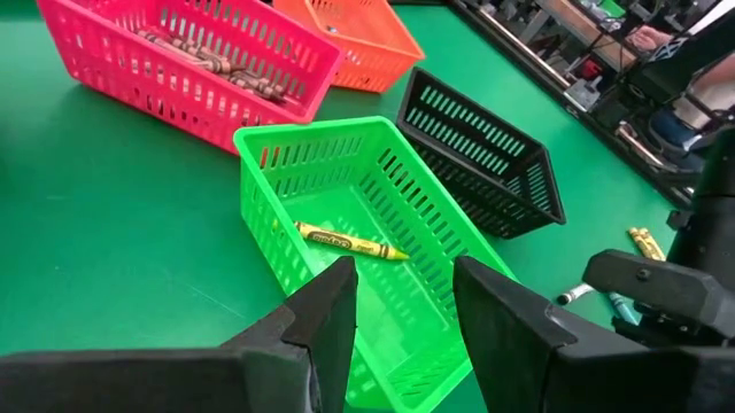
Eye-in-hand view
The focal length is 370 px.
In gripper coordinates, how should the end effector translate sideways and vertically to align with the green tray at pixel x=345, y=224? left by 28mm, then down by 45mm
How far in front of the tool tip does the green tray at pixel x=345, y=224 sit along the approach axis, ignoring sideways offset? roughly 148mm
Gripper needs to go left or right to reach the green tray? left
